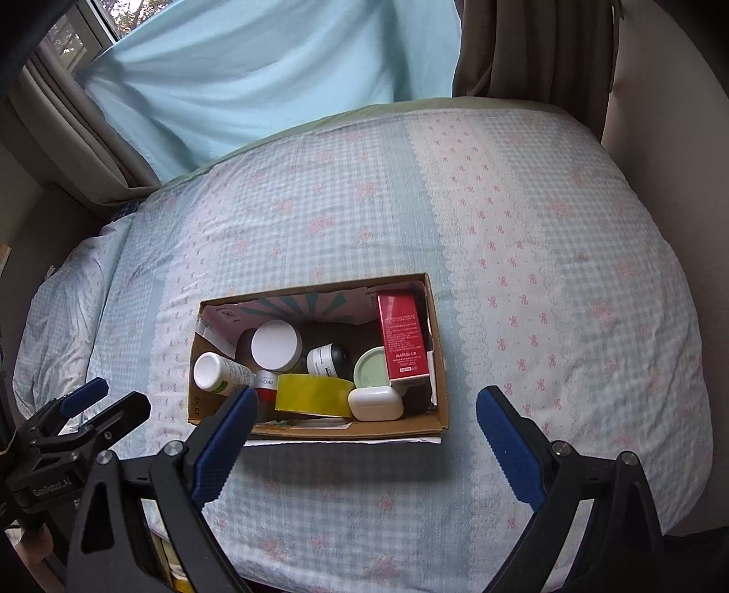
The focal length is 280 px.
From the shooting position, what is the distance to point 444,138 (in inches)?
19.89

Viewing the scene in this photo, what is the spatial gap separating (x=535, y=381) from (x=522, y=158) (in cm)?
43.9

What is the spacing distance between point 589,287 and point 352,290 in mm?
366

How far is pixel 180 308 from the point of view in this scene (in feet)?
1.65

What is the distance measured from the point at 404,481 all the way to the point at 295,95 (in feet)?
3.52

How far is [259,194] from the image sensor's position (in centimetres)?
56.9

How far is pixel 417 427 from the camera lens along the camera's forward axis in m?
0.26

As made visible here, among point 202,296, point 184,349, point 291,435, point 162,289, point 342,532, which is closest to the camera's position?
point 291,435

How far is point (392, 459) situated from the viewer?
0.32 metres

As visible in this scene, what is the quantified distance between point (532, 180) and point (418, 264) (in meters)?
0.30

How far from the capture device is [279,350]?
355mm

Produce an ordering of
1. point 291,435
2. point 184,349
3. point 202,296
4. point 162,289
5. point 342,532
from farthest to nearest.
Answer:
point 162,289 → point 202,296 → point 184,349 → point 342,532 → point 291,435

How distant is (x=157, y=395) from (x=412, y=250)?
1.854 ft

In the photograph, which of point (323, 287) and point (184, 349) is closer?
point (323, 287)

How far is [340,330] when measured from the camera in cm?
39.8

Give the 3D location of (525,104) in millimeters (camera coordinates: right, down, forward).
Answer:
(440, -572, 512)

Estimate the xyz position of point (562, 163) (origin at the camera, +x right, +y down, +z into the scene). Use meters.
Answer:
(0.418, -0.315, 0.418)

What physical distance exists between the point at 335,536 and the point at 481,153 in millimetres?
710

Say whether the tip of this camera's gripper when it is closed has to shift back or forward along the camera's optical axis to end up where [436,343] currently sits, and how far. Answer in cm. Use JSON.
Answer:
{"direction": "forward", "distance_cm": 14.3}

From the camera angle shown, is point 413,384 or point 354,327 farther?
point 354,327

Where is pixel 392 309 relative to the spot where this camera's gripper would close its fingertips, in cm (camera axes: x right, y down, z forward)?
(3.0, -4.1, 18.5)

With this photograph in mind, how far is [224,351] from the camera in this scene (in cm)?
38.5

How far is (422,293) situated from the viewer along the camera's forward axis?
0.33 m

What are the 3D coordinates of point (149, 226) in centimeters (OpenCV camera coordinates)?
(-70.4, -27.9, 67.8)

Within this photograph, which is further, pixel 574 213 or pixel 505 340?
pixel 574 213

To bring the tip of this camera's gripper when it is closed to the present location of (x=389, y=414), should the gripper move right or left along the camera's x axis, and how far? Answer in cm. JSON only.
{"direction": "right", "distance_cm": 2.5}

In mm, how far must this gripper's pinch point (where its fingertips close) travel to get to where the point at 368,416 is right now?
186
